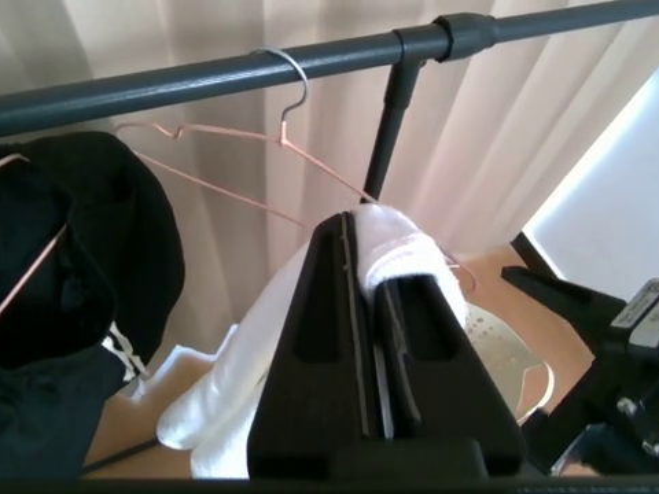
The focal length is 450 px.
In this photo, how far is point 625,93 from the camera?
119.1 centimetres

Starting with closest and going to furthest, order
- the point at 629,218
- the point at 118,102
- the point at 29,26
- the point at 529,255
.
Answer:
the point at 118,102
the point at 29,26
the point at 629,218
the point at 529,255

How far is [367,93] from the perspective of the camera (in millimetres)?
819

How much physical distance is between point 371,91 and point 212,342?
3.100ft

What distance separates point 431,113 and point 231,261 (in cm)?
57.2

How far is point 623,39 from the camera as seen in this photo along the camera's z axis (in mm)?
983

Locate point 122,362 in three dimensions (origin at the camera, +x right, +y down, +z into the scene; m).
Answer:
(-0.265, 0.148, 0.571)

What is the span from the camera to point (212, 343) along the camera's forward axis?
1.412 m

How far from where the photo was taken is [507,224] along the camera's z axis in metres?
1.623

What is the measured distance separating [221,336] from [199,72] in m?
1.209

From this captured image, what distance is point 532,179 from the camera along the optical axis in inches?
54.51

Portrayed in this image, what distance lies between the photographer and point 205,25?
596mm

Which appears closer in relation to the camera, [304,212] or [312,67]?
[312,67]

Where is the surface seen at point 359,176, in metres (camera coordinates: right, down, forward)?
(0.064, -0.158, 1.008)

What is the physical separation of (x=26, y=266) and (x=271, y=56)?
31.2 centimetres

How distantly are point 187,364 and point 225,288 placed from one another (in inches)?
15.73

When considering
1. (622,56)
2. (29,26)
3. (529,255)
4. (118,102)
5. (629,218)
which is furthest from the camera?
(529,255)

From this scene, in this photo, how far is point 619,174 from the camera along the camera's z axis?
52.47 inches

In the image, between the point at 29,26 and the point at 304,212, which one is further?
the point at 304,212

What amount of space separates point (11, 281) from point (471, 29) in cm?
46.3

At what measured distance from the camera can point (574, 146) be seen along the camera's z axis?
132.2 cm

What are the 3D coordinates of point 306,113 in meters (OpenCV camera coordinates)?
(-0.042, -0.238, 0.802)

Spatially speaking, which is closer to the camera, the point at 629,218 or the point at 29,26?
the point at 29,26
